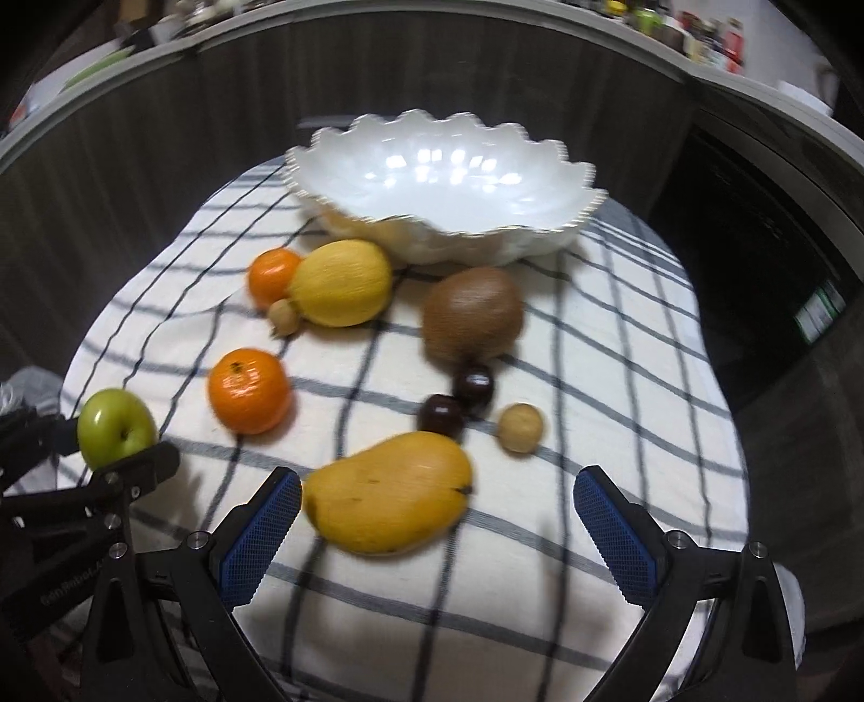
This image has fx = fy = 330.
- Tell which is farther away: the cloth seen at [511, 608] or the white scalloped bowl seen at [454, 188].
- That would be the white scalloped bowl.
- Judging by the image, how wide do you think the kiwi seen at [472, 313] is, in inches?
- I'd estimate 2 inches.
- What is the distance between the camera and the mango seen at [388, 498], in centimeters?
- Depth: 12 centimeters.
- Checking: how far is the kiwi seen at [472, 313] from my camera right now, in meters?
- That's 0.17 meters.
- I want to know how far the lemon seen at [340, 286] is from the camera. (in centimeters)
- 18 centimeters, roughly.
